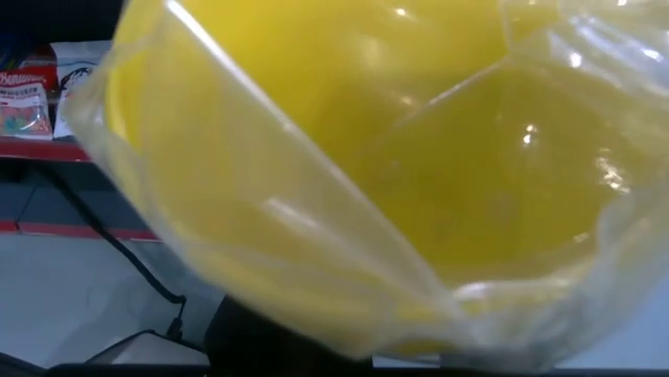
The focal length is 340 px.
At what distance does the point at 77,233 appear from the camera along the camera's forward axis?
3.496 feet

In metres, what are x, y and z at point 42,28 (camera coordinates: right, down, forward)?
(-0.697, -0.385, 0.825)

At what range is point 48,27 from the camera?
82.2 centimetres

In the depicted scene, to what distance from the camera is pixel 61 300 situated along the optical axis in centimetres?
101.6

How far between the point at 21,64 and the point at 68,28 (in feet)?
0.43

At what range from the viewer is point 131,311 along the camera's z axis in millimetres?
1005

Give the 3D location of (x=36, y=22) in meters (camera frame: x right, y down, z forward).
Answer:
(-0.701, -0.394, 0.813)

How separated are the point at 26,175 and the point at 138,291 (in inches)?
21.48

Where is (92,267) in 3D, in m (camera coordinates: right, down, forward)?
(-0.739, 0.238, 1.055)

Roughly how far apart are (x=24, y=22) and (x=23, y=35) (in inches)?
1.18

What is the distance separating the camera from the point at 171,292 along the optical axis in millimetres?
1023

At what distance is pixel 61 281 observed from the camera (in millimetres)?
1037

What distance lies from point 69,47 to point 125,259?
611 millimetres

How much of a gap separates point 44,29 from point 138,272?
0.68 m

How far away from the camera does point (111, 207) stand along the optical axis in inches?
42.45

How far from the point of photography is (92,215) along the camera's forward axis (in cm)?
106.8

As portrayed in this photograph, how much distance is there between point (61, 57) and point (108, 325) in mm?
719

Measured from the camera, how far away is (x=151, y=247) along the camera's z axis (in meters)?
1.07
